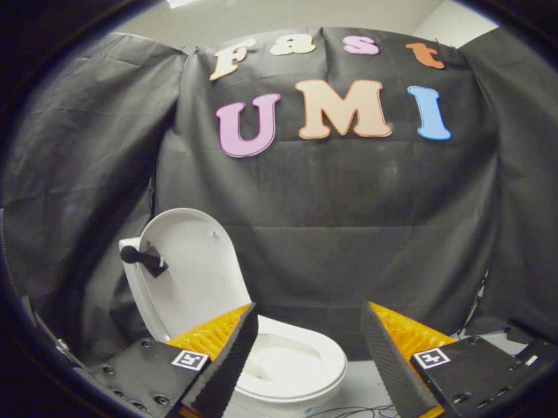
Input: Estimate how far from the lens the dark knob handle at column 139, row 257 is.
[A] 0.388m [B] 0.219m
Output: A
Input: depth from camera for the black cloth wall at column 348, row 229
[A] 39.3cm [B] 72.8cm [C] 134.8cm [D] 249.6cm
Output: B
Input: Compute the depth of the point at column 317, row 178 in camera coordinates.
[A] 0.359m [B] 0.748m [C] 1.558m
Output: B
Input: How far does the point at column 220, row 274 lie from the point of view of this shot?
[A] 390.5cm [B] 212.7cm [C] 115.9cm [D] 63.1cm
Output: D
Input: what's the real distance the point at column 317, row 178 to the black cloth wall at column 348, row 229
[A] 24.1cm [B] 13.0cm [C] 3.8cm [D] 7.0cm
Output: A
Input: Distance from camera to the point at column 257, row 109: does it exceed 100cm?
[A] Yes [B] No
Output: B
